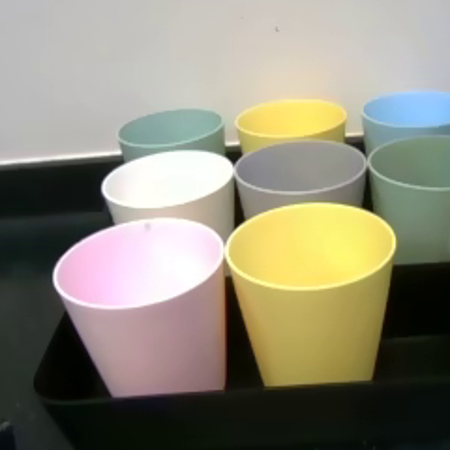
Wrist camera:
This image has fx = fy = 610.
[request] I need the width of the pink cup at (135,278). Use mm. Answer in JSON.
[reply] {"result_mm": 67}
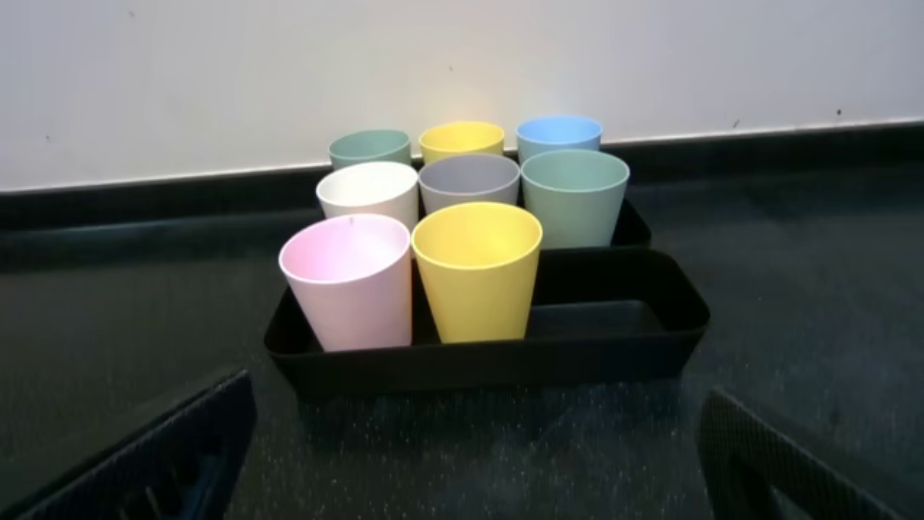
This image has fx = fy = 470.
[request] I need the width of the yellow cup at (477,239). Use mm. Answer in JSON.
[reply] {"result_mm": 66}
